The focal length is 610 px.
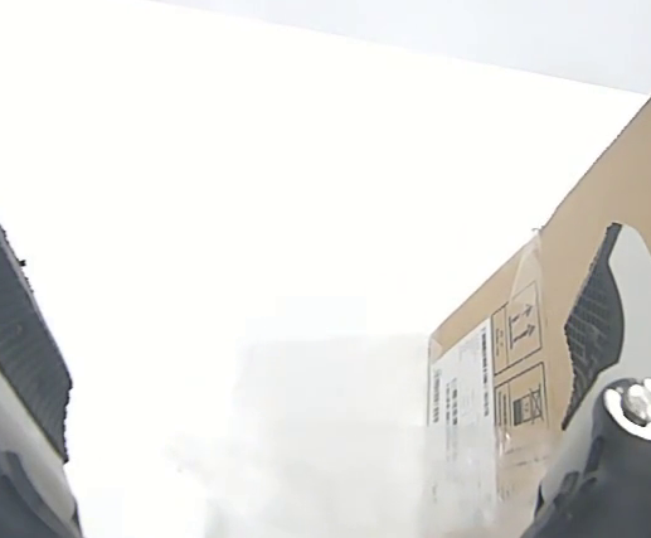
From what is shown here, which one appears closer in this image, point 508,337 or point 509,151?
point 508,337

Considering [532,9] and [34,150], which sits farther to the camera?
[532,9]

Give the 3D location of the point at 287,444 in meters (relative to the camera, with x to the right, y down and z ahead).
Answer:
(-0.023, 0.106, 0.378)

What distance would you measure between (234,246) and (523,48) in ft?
4.16

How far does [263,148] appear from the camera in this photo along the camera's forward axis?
1.509 ft

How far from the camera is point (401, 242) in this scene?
1.476 ft

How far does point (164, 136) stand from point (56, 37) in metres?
0.14

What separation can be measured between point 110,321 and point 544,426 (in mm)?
264

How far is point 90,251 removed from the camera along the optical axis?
39.9 centimetres

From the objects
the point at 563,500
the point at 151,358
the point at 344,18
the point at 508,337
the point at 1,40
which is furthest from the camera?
the point at 344,18

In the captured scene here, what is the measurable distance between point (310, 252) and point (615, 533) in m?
0.36

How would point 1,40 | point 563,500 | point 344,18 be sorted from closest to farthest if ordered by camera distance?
point 563,500, point 1,40, point 344,18

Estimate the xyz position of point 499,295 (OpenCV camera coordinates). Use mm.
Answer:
(89, 13, 316)

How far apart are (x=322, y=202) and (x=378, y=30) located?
105.7cm

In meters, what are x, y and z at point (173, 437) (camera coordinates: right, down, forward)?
(-0.091, 0.100, 0.366)

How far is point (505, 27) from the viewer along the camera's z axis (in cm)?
146.0

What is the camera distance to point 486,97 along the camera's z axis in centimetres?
52.5

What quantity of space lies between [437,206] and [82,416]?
0.29 metres

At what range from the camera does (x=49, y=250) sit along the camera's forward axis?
15.50 inches

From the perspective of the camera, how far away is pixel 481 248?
0.46m

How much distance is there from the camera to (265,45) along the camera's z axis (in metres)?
0.50

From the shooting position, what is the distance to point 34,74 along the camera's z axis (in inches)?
17.60
